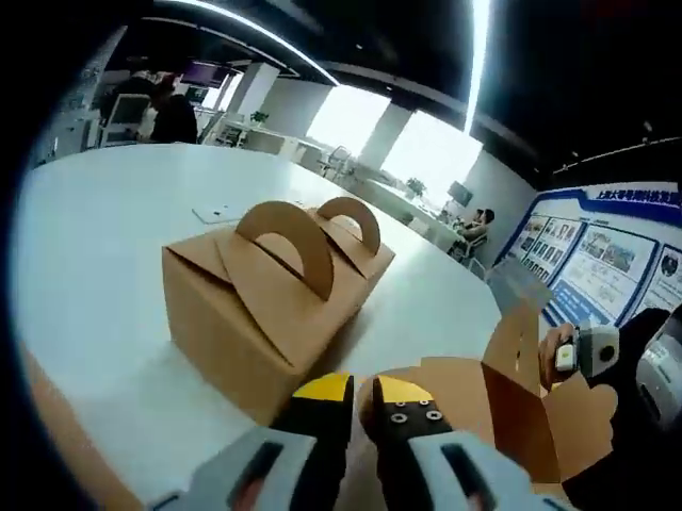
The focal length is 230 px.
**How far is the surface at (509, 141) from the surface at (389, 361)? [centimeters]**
about 421.1 cm

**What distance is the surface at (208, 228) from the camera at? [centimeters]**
about 24.8 cm

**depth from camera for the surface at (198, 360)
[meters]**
about 0.105 m

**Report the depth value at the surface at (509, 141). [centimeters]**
about 264.0 cm

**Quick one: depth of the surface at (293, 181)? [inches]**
about 25.6 in

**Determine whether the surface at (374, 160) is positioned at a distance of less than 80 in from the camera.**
no

